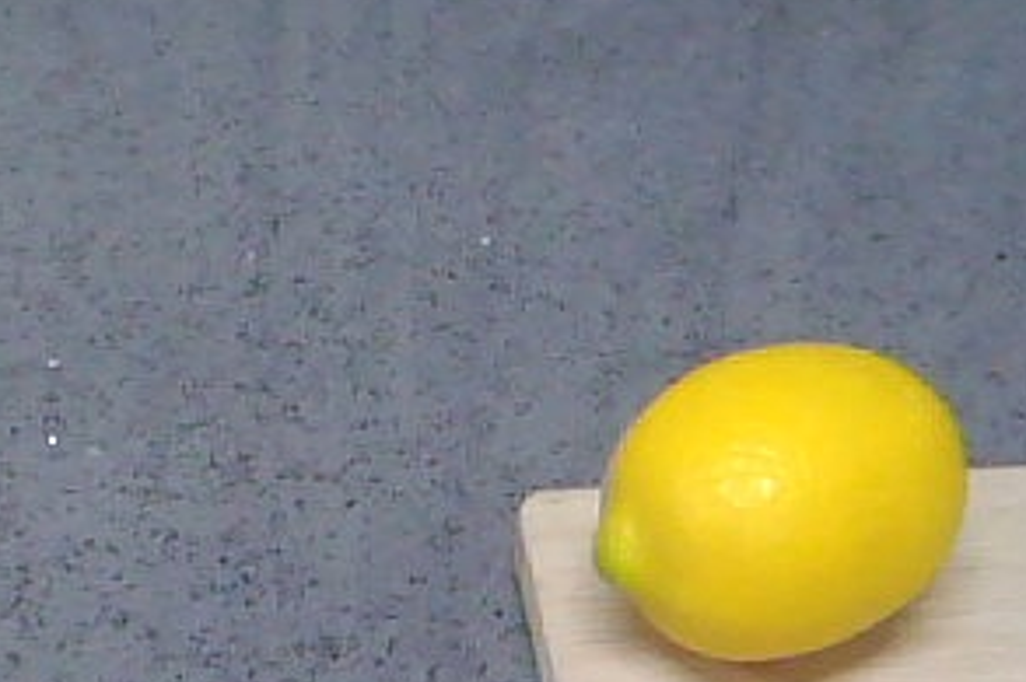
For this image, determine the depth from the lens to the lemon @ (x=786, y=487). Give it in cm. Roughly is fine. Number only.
35
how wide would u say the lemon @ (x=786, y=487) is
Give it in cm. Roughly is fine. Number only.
8
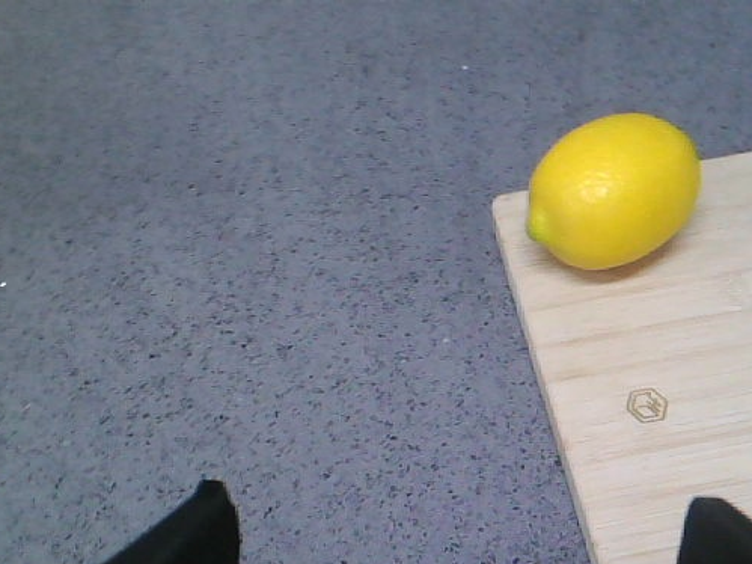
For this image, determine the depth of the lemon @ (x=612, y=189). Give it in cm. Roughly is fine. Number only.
32
